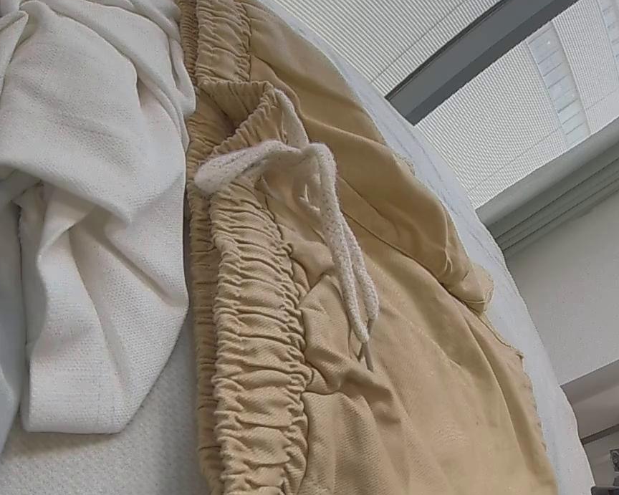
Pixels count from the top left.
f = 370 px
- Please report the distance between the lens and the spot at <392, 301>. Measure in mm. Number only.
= 213
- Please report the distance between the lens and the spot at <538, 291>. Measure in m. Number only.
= 1.905
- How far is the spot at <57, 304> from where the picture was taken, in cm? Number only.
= 6.7
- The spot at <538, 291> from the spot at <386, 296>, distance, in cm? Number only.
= 208.7
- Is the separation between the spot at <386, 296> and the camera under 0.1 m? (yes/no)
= no
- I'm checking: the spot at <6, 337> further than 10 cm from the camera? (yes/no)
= no
